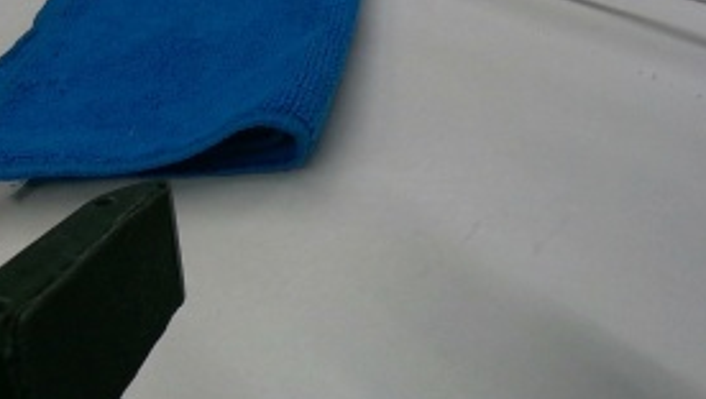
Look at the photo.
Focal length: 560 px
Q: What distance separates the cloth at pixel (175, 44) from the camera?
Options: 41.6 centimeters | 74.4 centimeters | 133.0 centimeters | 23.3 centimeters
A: 23.3 centimeters
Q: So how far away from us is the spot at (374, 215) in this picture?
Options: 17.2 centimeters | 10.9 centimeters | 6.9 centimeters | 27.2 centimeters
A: 17.2 centimeters
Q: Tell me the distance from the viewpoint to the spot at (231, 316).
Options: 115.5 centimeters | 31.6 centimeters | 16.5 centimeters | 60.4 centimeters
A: 16.5 centimeters
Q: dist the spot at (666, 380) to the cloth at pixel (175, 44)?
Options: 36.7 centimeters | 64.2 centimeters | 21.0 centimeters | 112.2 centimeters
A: 21.0 centimeters
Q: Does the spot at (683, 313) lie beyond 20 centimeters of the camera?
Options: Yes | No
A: No
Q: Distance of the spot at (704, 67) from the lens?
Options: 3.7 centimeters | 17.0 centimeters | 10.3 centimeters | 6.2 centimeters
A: 17.0 centimeters
